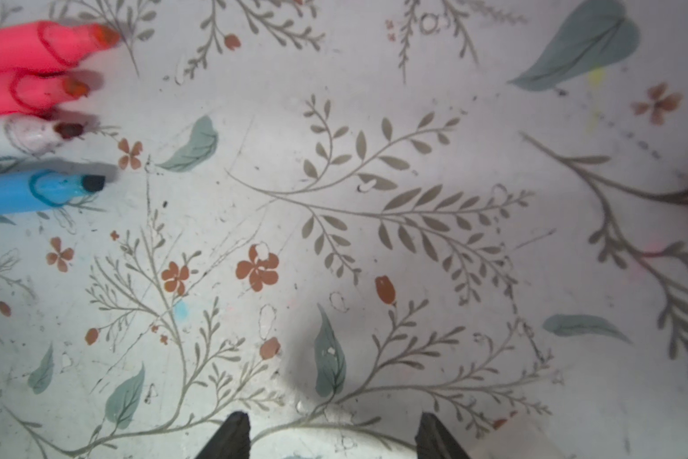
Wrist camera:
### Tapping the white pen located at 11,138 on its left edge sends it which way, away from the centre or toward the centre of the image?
Toward the centre.

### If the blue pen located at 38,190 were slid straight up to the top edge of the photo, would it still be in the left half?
Yes.

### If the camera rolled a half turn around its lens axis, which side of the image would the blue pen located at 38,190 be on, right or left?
Right.

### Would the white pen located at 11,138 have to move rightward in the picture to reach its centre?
Yes.

